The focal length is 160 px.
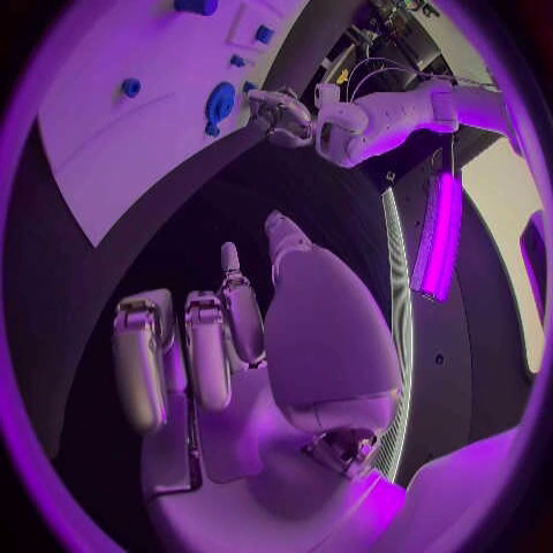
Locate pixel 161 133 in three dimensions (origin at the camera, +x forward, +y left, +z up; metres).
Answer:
(0.135, 0.139, 0.146)

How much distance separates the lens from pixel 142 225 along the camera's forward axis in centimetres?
21.3

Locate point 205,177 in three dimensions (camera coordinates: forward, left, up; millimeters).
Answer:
(338, 165, 196)

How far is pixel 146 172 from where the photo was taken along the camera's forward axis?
0.505 feet

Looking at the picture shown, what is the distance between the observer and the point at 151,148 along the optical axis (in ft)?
0.44

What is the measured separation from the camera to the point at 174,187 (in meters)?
0.25

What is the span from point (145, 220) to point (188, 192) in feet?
0.41

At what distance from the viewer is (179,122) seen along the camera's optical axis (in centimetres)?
15.0

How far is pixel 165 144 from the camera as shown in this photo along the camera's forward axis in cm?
15.4

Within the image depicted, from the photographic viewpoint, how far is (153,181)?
0.583ft

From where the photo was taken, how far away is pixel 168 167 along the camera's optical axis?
0.631 ft

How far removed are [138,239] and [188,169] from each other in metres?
0.14

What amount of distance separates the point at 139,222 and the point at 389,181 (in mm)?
3118

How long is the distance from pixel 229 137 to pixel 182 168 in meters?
0.15

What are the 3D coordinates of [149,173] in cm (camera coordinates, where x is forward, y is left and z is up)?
(15.9, 17.2, 11.6)

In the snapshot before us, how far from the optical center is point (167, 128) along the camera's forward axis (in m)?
0.14
